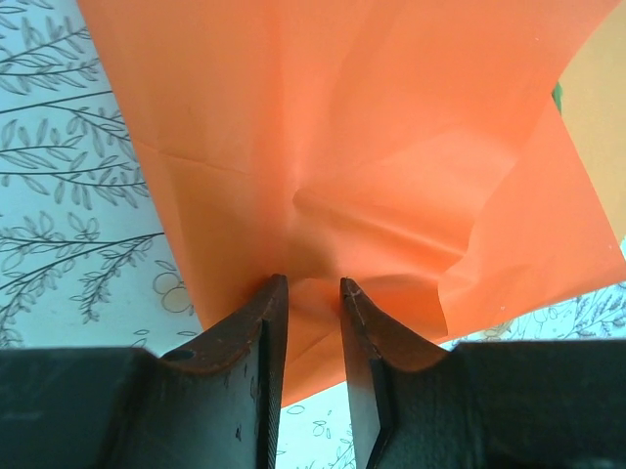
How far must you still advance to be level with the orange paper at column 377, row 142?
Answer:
4.3 centimeters forward.
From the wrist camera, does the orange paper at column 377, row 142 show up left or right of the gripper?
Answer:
right
